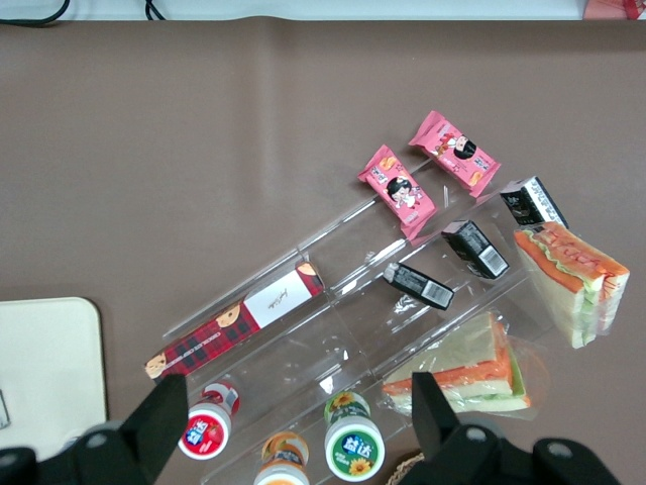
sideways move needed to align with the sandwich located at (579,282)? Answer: Roughly 23.6 centimetres right for the sandwich located at (579,282).
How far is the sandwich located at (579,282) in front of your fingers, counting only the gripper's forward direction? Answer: 19.4 centimetres forward.
